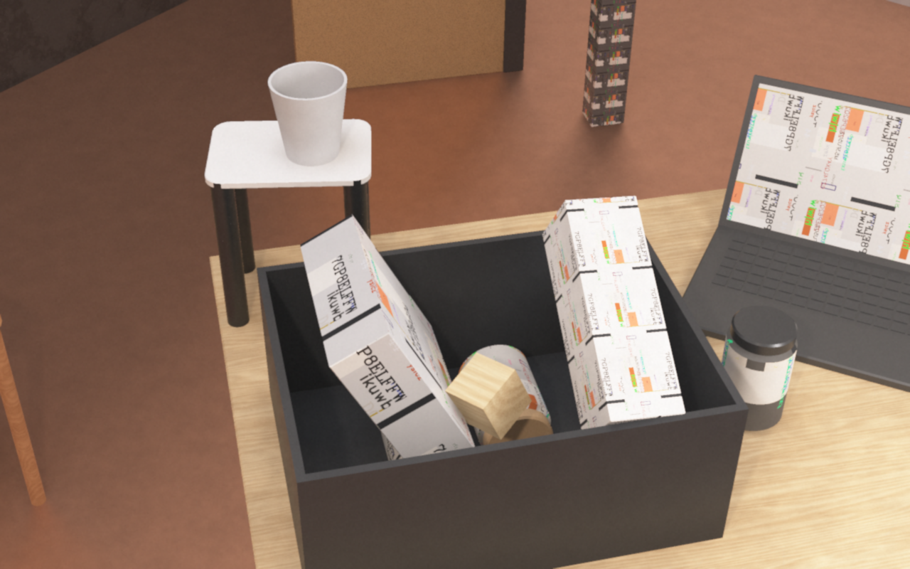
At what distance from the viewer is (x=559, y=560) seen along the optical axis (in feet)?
3.954

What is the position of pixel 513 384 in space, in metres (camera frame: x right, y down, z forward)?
(0.054, 0.092, 1.183)

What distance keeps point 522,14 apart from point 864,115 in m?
2.286

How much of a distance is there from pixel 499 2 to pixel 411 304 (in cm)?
255.8

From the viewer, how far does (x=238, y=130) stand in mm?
1446

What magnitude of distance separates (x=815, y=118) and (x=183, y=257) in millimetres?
1893

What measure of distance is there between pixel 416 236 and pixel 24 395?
4.666ft

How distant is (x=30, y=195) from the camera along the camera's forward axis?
10.865 ft

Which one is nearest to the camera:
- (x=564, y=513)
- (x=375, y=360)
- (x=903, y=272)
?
(x=375, y=360)

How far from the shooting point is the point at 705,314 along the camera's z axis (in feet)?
4.891

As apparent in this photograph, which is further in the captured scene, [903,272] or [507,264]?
[903,272]

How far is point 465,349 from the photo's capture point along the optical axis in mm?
1415

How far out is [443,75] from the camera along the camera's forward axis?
149.76 inches

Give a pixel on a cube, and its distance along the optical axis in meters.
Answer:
[489,395], 1.168 meters

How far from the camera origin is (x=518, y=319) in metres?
1.406

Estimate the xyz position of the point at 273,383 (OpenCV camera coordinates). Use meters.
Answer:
(-0.179, 0.098, 1.273)

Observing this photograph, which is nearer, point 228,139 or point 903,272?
point 228,139

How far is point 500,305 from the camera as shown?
1388 millimetres
